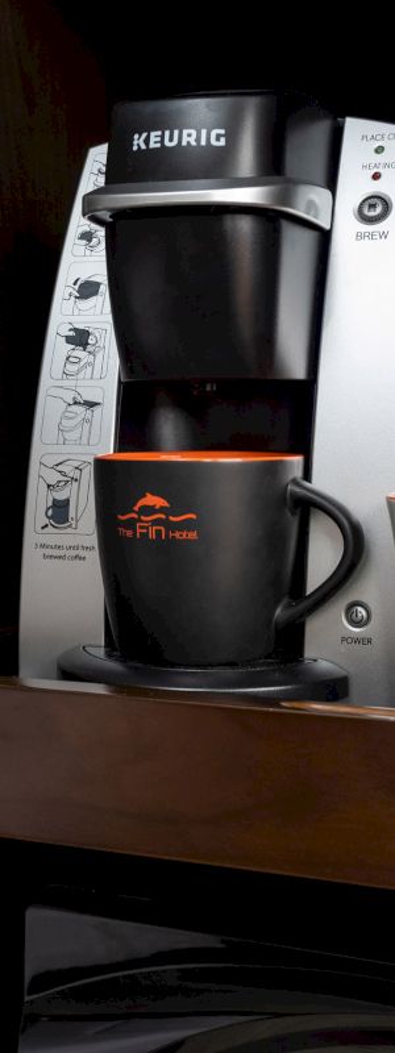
Compute the depth of the black mug at (206, 553) in camera coordinates.
Approximately 82.5 cm.
Compute the depth of the drip tray in camera coordinates.
Approximately 82.2 cm.
Compute the depth of the mug handle at (344, 564) in camera coordinates.
Approximately 84.7 cm.
Compute the depth of the keurig coffee maker at (219, 329) in camera coordinates.
Approximately 85.8 cm.
